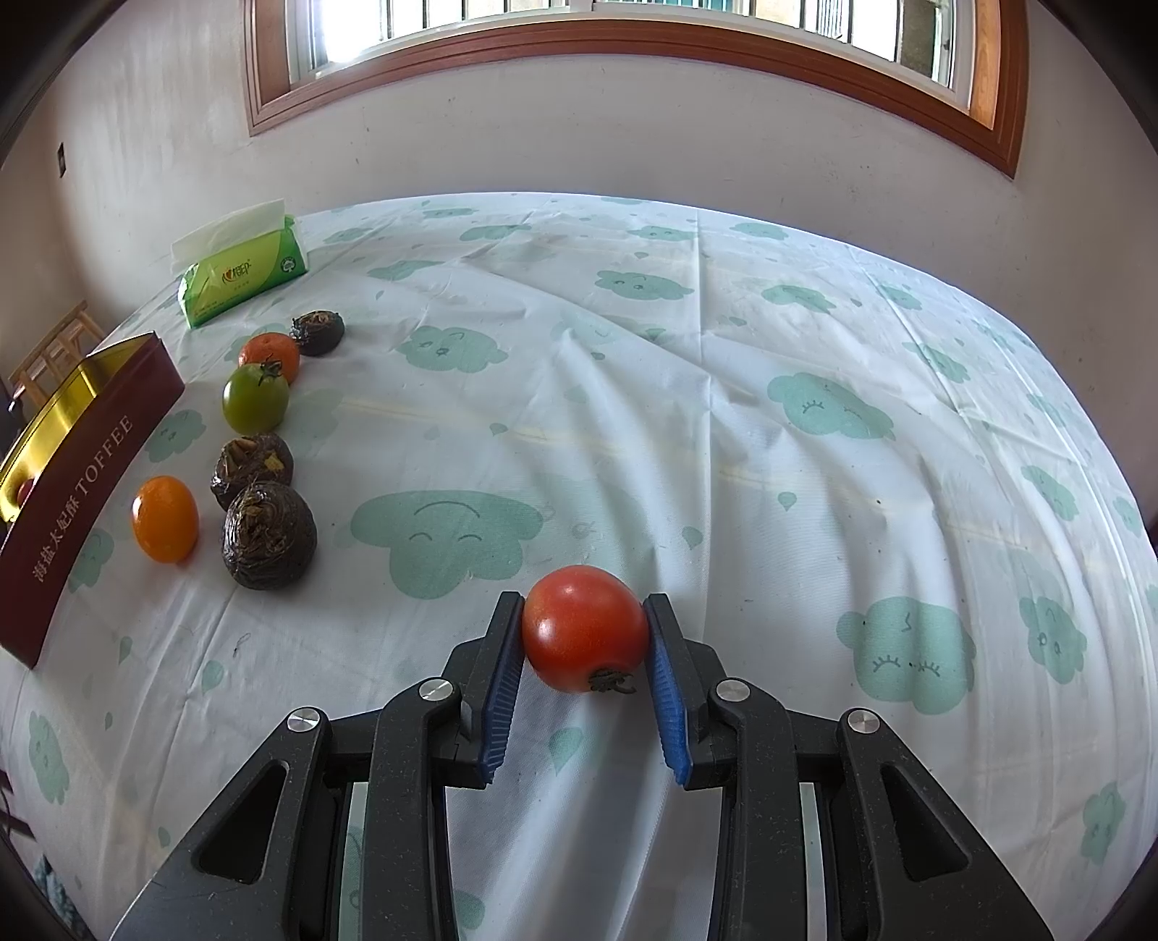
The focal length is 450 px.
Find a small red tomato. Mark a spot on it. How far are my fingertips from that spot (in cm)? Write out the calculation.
Where the fingertips would meet: at (584, 613), depth: about 12.9 cm
Small red tomato: at (585, 625), depth: about 9.9 cm
Forward = object depth - fingertip depth = 9.9 - 12.9 = -3.0 cm
Right of the fingertips: about 0.0 cm
Down from the fingertips: about -0.5 cm
Distance = sqrt(forward^2 + right^2 + down^2) = sqrt((-3.0)^2 + 0.0^2 + (-0.5)^2) = 3.0 cm
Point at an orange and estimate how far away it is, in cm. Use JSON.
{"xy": [275, 347], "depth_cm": 19.1}
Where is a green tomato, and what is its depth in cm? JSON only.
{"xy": [255, 397], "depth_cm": 16.3}
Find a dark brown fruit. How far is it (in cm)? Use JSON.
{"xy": [271, 534], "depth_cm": 12.1}
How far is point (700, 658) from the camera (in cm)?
9.3
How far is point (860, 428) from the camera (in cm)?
18.2
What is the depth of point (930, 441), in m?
0.180
